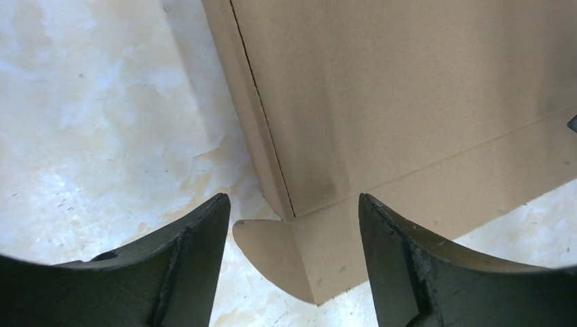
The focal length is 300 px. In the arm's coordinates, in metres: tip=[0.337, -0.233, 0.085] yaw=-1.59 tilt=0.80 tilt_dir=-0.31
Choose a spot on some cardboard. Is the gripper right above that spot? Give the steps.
Cardboard: at (405, 99)
Spot straight below the gripper: (289, 198)
Gap right in the picture ≈ 0.067 m
Gap up in the picture ≈ 0.054 m
Picture right, in the arm's axes = (cos(yaw), sin(yaw)) = (cos(-1.59), sin(-1.59)) = (-0.019, -1.000)
Picture up, in the arm's axes = (-sin(yaw), cos(yaw)) = (1.000, -0.019)
Move = gap right × picture right + gap up × picture up = 0.067 × (-0.019, -1.000) + 0.054 × (1.000, -0.019) = (0.053, -0.068) m
Goal = tip + move = (0.337, -0.233) + (0.053, -0.068) = (0.390, -0.301) m
Distance to move = √(0.053² + (-0.068)²) = 0.086 m
Lined up (within 0.02 m)? 0.086 ≥ 0.02, so no
